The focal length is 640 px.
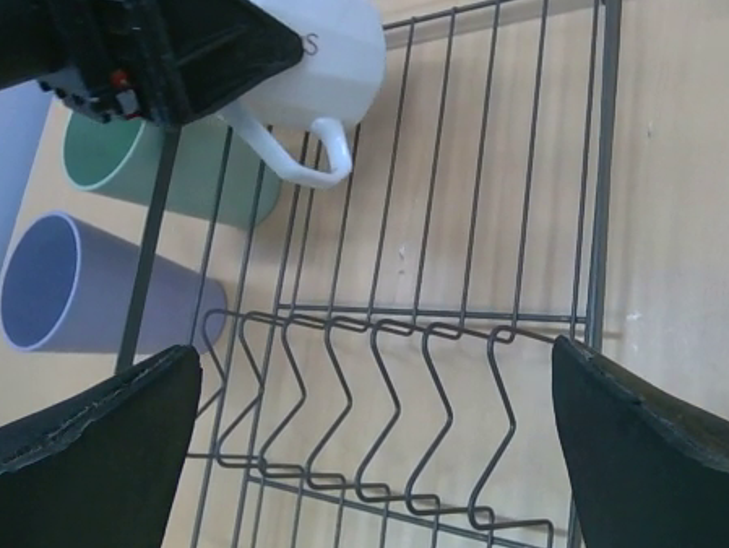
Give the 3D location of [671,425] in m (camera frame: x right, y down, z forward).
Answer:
(0.044, 0.022, 0.089)

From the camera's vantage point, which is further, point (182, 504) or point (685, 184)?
point (182, 504)

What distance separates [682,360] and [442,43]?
251mm

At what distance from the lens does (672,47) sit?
33.1 cm

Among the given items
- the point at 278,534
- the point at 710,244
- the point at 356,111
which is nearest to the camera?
the point at 710,244

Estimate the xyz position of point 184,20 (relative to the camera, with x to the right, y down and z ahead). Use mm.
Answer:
(-70, -99, 253)

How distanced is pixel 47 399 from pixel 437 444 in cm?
40.2

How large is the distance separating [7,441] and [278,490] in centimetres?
34.0

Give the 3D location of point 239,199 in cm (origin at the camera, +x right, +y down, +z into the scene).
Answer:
(-8.5, -5.1, 44.6)

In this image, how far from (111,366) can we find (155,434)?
0.46 meters

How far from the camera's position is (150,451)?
120 mm

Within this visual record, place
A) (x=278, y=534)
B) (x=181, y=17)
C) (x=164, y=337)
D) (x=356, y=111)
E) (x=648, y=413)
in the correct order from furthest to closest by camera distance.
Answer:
(x=164, y=337)
(x=278, y=534)
(x=356, y=111)
(x=181, y=17)
(x=648, y=413)

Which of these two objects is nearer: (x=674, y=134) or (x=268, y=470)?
(x=674, y=134)

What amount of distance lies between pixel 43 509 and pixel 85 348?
343 mm

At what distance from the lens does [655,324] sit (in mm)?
304

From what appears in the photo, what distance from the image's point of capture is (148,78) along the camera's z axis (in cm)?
24.7

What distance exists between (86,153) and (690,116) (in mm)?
359

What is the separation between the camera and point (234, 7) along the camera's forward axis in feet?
0.87

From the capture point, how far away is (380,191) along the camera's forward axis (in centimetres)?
42.2

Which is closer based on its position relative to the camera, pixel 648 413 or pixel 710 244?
pixel 648 413

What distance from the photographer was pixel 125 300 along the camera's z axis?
40.2 centimetres

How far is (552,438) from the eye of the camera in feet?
1.05

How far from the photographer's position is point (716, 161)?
305mm
